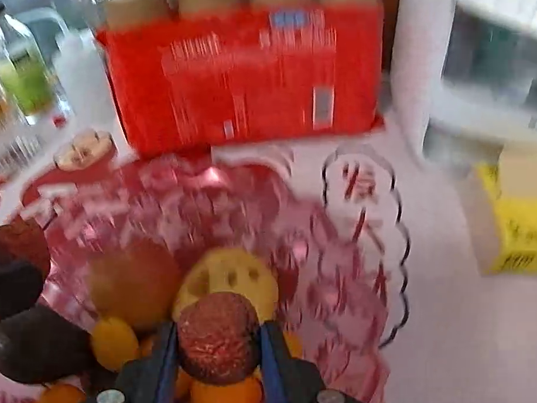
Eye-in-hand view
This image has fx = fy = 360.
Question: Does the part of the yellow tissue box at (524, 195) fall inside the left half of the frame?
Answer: no

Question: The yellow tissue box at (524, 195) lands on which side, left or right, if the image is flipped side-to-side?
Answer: left

